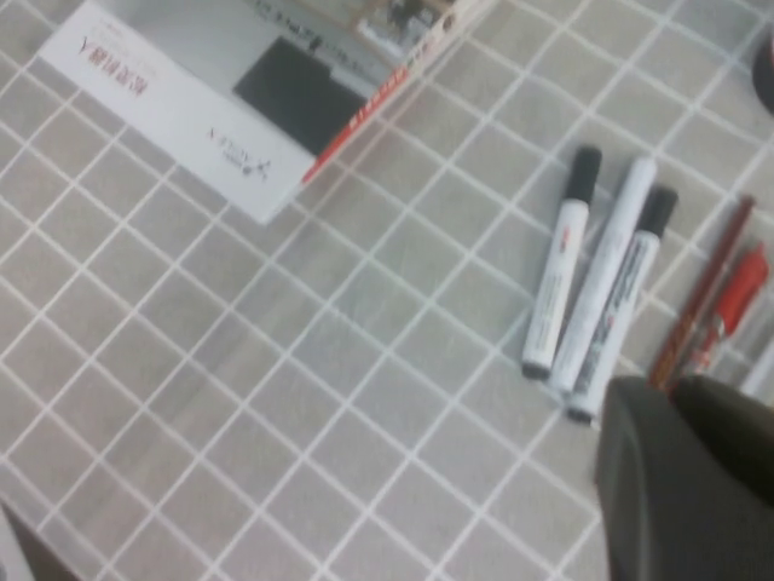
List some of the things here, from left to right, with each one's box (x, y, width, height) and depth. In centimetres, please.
1. white cardboard box: [41, 0, 451, 223], 47.4 cm
2. white marker: [522, 146, 80, 234], 41.3 cm
3. white marker: [549, 157, 109, 239], 41.5 cm
4. white marker: [568, 186, 109, 236], 39.8 cm
5. brown wooden stick: [649, 195, 107, 196], 40.7 cm
6. red pen: [683, 243, 86, 132], 40.8 cm

